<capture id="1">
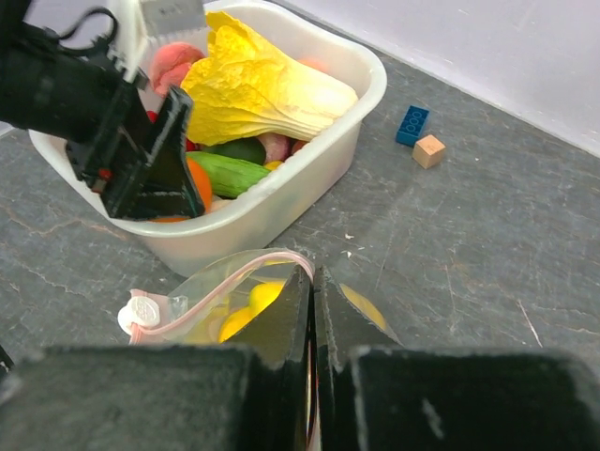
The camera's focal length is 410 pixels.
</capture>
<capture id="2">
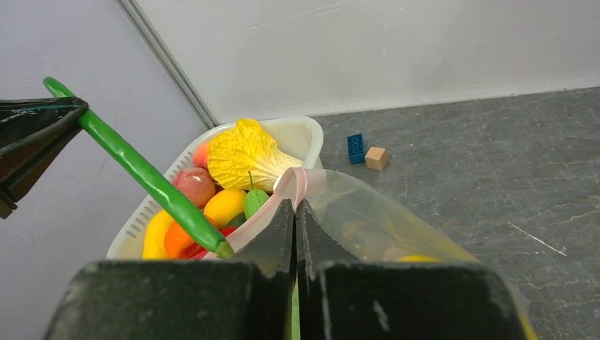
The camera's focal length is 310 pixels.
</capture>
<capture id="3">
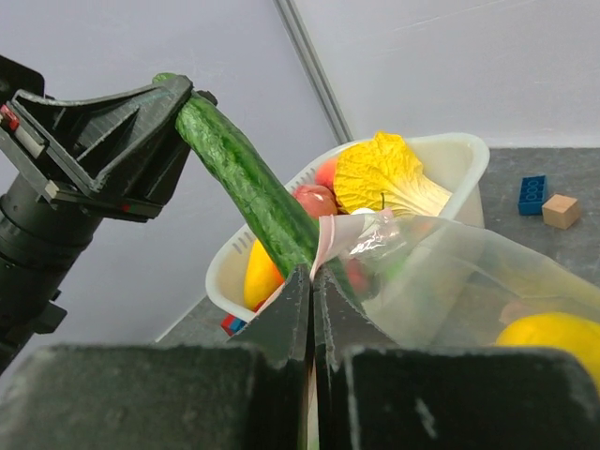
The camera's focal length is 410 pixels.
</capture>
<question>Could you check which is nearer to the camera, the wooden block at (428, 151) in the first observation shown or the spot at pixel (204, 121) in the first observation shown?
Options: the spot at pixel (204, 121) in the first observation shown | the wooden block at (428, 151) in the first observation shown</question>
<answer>the spot at pixel (204, 121) in the first observation shown</answer>
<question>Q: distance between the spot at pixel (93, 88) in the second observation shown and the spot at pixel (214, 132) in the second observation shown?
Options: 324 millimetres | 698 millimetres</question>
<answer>324 millimetres</answer>
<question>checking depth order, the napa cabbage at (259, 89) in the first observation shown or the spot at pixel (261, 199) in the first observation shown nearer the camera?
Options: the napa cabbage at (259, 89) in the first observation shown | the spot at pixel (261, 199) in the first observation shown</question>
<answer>the spot at pixel (261, 199) in the first observation shown</answer>
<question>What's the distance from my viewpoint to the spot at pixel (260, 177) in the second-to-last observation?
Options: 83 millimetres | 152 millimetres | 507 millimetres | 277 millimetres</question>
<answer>507 millimetres</answer>
